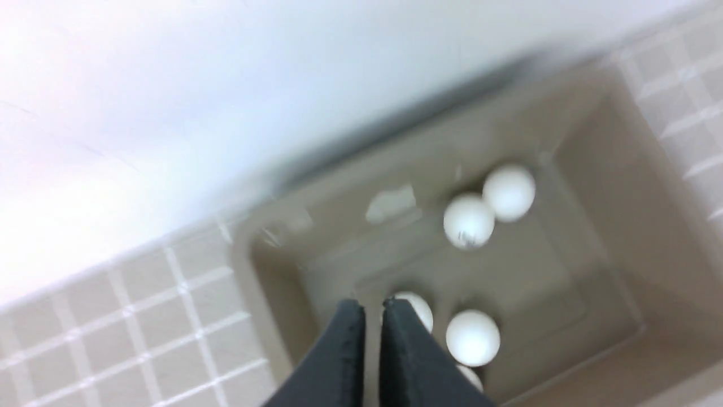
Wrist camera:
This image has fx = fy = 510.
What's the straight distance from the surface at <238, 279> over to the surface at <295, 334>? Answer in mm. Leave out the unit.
55
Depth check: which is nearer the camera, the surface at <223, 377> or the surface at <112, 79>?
surface at <112, 79>
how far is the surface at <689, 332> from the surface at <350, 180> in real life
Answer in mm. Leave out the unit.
260
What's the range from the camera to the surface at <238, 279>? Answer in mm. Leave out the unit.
321
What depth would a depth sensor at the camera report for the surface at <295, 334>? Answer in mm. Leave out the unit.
341
